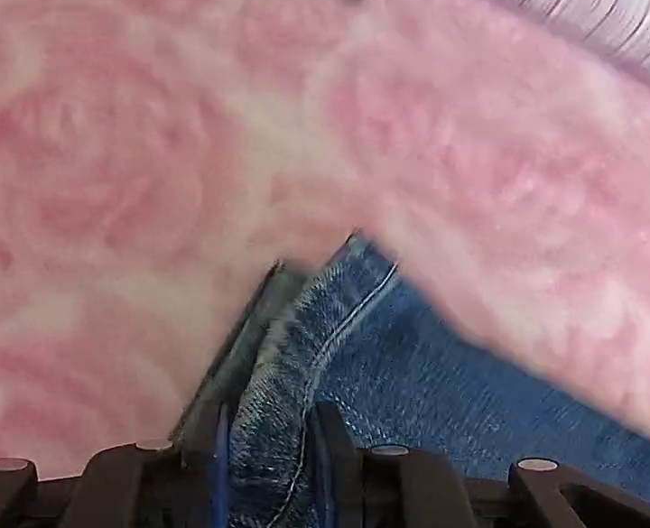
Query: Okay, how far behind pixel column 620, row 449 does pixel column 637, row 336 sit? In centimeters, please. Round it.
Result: 4
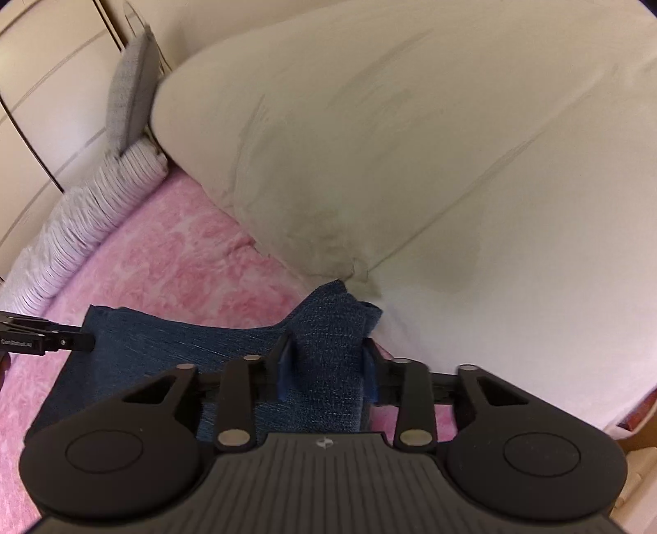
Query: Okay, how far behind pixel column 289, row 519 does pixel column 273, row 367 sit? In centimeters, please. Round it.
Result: 7
